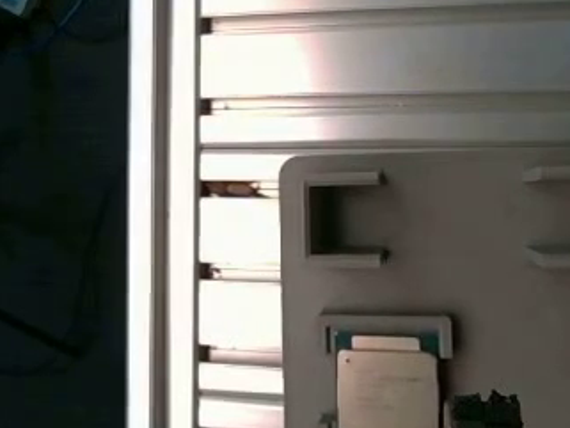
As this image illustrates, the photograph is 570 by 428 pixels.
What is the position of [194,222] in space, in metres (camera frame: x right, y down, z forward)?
(-0.044, 0.004, 0.339)

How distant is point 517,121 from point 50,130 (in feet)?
3.515

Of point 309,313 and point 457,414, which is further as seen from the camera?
point 309,313

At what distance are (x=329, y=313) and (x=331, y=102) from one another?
0.317ft

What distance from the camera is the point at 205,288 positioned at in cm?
34.2

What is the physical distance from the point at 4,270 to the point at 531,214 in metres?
1.147

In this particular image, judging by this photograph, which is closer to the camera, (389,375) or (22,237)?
(389,375)

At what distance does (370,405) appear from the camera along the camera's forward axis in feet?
1.008

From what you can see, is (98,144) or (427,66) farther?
(98,144)

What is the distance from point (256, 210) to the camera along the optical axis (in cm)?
33.5

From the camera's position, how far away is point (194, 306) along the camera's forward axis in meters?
0.342

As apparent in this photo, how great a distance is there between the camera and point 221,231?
33.9 cm

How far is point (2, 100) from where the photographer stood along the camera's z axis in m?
1.256

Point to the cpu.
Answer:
(387, 396)

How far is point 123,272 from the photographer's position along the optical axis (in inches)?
48.09

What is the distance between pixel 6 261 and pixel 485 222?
44.46 inches

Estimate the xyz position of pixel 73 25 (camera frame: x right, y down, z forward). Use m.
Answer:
(-0.378, -0.337, 1.223)

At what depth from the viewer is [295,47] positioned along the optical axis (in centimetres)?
32.8
